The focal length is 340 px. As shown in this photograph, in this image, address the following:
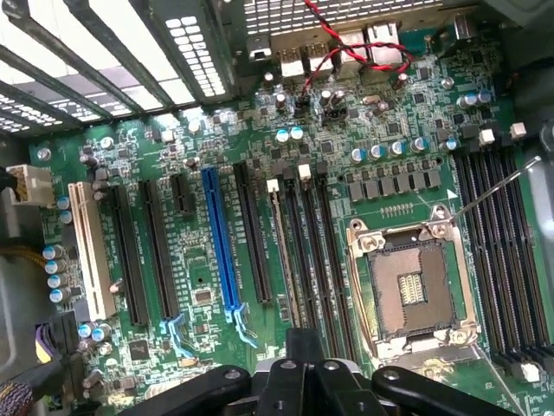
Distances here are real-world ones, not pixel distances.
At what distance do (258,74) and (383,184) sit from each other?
0.109 metres

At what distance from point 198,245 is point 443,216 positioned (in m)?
0.163

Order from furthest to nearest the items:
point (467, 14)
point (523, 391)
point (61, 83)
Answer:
1. point (523, 391)
2. point (467, 14)
3. point (61, 83)

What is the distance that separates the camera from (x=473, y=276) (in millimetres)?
225

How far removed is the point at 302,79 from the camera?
0.219 meters

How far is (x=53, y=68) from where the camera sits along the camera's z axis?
0.494 ft

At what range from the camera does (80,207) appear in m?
0.208

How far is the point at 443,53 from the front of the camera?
22.0 centimetres

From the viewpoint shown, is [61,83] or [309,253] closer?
[61,83]

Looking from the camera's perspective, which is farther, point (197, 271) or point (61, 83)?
point (197, 271)

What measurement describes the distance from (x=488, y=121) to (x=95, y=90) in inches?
9.44

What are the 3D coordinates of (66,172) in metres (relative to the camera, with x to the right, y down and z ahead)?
(-0.139, -0.026, 0.223)

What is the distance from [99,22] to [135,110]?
0.303ft

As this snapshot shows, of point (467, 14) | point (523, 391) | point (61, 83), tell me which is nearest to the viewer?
point (61, 83)

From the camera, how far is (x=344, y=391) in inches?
3.28

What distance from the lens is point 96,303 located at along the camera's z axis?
209mm

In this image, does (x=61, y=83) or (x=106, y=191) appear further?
(x=106, y=191)

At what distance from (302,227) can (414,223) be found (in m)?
0.074

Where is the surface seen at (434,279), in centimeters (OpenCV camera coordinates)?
(10.4, 4.4, 22.2)

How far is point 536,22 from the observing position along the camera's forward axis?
0.175m

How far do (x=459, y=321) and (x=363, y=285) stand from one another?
0.218 feet

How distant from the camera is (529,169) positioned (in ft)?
0.740

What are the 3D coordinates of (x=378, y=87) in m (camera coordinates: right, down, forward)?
(0.068, -0.083, 0.226)
